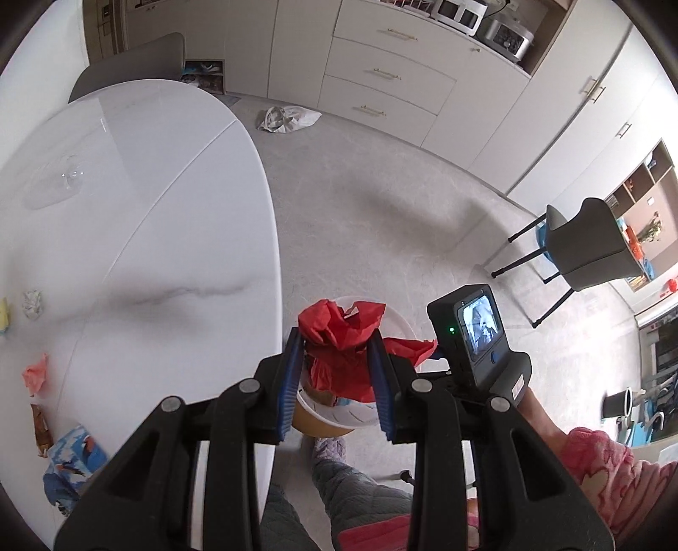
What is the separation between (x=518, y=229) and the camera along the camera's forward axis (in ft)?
5.137

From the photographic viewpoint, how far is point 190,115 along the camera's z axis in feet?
1.073

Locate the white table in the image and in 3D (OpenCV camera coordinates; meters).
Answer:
(148,237), at (-0.202, -0.042, 0.228)

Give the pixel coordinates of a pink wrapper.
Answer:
(36, 373)

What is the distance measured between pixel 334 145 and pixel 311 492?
175.6 cm

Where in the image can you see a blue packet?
(70, 466)

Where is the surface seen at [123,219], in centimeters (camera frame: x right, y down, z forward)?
(-25.1, -6.6, 22.9)

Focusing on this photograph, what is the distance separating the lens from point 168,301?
20.8cm

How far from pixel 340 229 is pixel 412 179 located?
655 millimetres

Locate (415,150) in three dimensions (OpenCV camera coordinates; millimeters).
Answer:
(572, -886, 1639)

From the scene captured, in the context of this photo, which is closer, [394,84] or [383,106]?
[394,84]

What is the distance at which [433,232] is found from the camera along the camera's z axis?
4.319 feet

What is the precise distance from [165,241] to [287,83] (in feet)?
5.755

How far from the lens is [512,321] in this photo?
118.8 centimetres

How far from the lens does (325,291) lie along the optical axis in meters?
1.046

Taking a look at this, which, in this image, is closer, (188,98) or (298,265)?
(188,98)

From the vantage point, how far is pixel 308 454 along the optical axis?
74.9 cm

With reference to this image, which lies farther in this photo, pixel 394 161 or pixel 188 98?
pixel 394 161

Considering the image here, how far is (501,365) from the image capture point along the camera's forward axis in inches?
7.45

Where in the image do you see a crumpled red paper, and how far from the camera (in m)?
(339, 343), 0.102 m

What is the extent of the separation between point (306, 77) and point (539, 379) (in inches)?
93.57
